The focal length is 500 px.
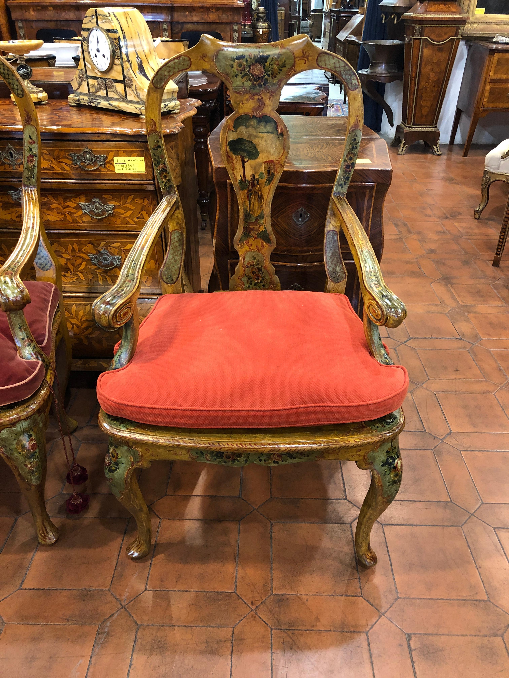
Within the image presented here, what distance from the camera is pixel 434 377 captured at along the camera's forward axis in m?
2.11

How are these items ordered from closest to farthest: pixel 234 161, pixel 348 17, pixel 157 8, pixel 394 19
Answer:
1. pixel 234 161
2. pixel 157 8
3. pixel 394 19
4. pixel 348 17

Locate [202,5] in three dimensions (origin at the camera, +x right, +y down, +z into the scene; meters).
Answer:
(-0.37, -2.36, 3.50)

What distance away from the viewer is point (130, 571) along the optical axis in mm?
1400

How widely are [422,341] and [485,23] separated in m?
3.86

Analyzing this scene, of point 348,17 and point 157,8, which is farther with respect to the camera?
point 348,17

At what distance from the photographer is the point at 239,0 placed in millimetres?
3629

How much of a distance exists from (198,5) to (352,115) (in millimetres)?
2900

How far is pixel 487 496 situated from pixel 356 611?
2.02 ft

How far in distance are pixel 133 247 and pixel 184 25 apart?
3116 mm

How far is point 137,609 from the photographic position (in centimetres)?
131

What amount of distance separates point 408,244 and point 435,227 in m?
0.35

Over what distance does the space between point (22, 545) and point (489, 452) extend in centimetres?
157

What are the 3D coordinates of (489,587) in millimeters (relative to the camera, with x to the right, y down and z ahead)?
(647, 685, 1365)

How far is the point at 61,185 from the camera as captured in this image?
1666 mm

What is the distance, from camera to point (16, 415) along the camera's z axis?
122 cm

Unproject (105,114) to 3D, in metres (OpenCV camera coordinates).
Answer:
(-0.51, -0.77, 1.69)

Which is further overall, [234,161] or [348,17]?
[348,17]

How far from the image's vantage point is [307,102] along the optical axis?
2.72 metres

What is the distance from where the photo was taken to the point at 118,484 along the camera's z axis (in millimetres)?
1227

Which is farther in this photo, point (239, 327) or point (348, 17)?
point (348, 17)

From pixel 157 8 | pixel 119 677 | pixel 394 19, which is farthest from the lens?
pixel 394 19

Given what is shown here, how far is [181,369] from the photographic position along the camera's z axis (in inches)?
44.6
